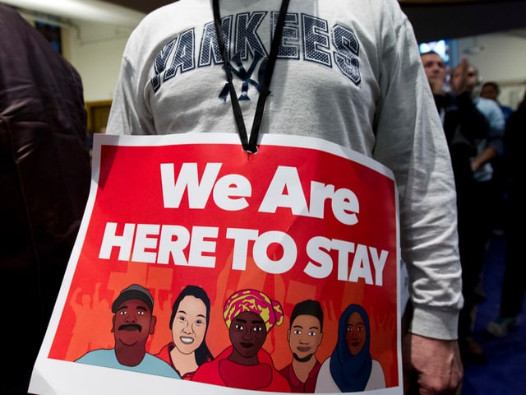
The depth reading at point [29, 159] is 5.7 ft.
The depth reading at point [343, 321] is 4.7 ft.
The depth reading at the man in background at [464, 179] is 12.2 ft.
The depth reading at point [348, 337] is 4.7 ft.
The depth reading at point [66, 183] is 6.0 ft.
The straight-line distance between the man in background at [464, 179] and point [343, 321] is 8.2 ft.
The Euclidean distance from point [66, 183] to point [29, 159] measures 0.4 ft.
